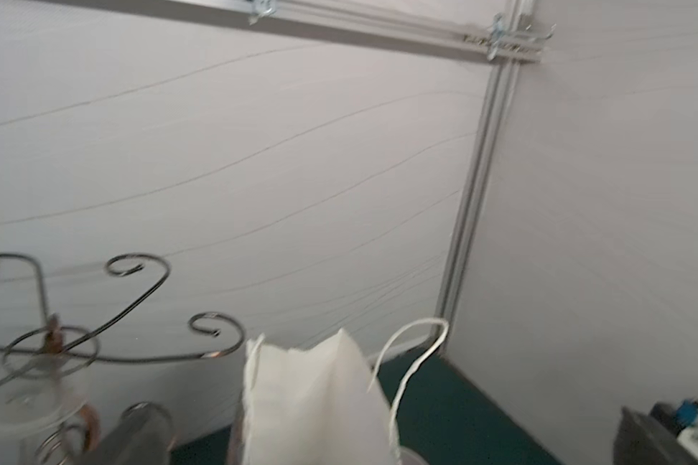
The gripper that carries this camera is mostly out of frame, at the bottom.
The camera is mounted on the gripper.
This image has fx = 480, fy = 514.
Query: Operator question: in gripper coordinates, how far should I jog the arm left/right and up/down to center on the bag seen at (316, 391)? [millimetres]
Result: The gripper should go 72 millimetres left and 324 millimetres down.
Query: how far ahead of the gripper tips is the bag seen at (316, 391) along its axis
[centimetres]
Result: About 27.8 centimetres, forward only.
